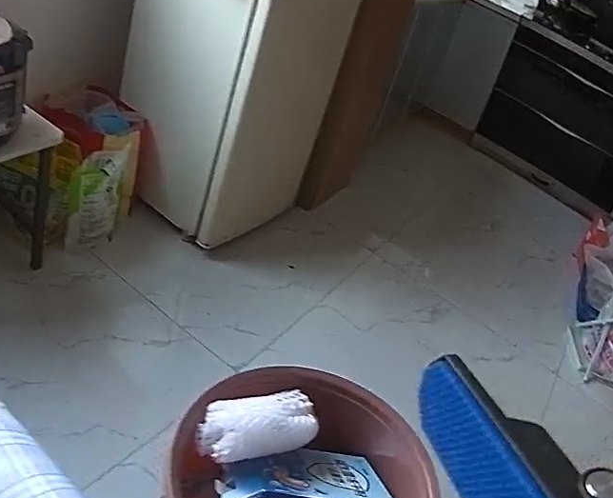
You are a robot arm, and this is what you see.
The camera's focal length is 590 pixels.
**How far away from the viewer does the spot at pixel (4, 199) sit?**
149.8 cm.

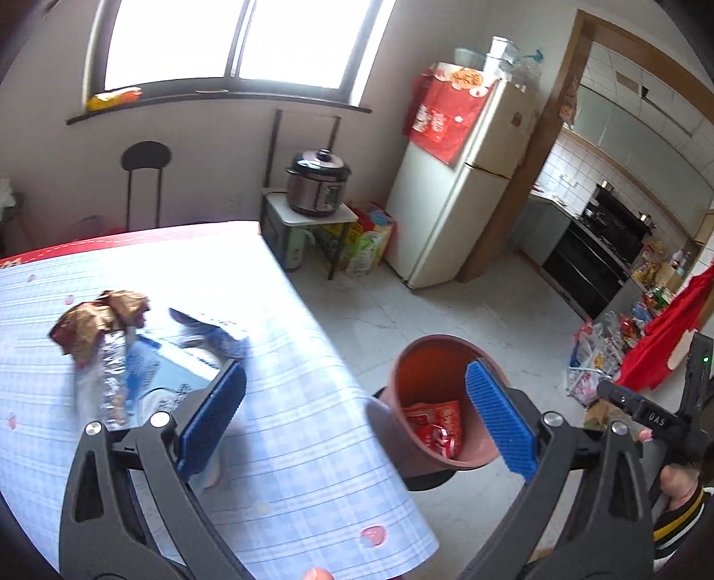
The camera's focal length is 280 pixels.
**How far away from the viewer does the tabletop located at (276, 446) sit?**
26.0 cm.

